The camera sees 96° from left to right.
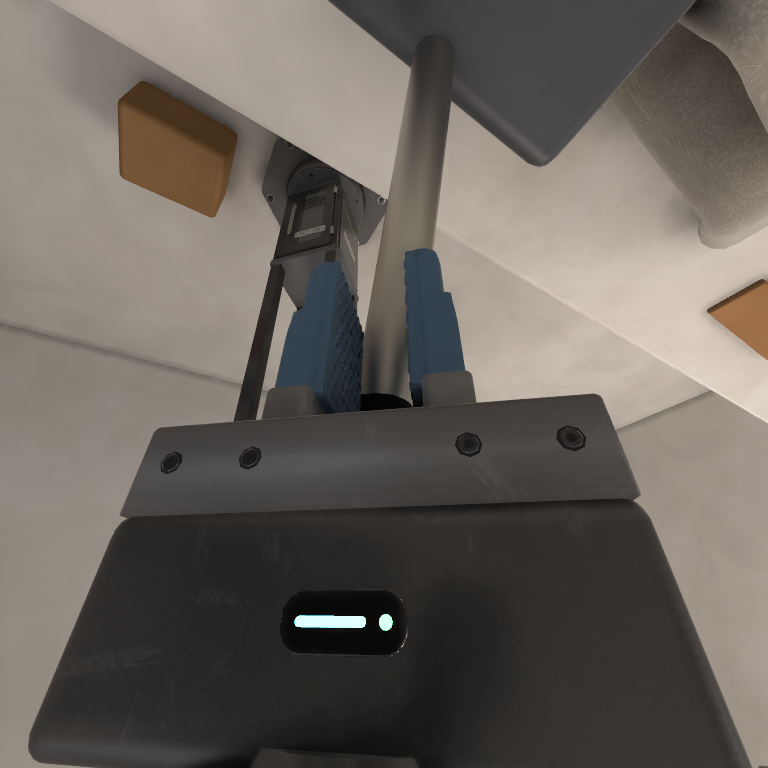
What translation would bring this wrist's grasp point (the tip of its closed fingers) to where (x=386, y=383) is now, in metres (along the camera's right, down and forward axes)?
(0.002, 0.032, 0.004)

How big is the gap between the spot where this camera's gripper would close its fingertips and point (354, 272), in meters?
0.832

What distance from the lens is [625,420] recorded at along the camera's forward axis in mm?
2539

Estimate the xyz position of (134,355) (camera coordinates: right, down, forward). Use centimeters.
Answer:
(-127.1, -14.5, 174.3)

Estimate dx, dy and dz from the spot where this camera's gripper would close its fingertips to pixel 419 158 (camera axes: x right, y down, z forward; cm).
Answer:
(1.8, -7.7, 3.8)

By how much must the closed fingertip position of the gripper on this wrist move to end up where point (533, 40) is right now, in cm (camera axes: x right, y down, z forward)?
(9.5, -18.4, 8.7)

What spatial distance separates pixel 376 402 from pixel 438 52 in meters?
0.204

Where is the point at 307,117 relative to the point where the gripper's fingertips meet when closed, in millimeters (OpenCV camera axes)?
(-79, -247, 231)

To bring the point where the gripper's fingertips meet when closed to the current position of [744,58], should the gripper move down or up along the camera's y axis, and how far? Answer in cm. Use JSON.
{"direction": "up", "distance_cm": 17.0}

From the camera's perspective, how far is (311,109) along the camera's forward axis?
35.3 centimetres

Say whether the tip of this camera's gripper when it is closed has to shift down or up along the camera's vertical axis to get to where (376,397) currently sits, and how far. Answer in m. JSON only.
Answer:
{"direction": "down", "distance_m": 0.037}

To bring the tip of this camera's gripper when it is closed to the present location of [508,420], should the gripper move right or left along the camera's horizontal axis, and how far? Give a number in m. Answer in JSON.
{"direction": "right", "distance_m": 0.024}

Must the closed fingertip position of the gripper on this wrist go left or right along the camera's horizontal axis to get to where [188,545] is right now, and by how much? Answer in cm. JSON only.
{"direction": "left", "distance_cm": 3.4}

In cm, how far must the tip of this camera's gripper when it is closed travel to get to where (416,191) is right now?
6.9

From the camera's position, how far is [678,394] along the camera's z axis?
2257 millimetres

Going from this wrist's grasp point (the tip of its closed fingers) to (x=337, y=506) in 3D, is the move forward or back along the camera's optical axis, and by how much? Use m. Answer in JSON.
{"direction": "back", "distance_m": 0.067}

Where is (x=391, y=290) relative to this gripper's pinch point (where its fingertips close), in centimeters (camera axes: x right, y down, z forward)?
(0.4, -0.8, 1.7)

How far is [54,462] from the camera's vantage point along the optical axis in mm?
1384
